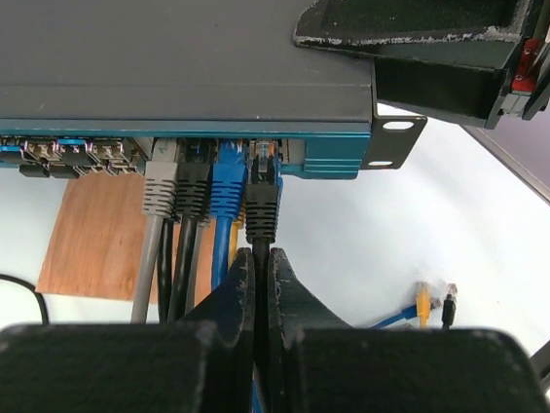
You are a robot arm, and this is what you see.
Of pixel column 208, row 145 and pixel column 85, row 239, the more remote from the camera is pixel column 85, row 239.
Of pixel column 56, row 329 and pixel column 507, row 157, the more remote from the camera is pixel column 507, row 157.
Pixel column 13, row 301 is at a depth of 44.2 centimeters.
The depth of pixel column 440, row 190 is 45.4 centimeters.
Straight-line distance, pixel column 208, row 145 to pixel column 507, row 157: 45.3 centimeters.
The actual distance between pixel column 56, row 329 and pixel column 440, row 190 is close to 47.4 centimeters.
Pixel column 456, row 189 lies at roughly 45.4 centimeters from the camera.
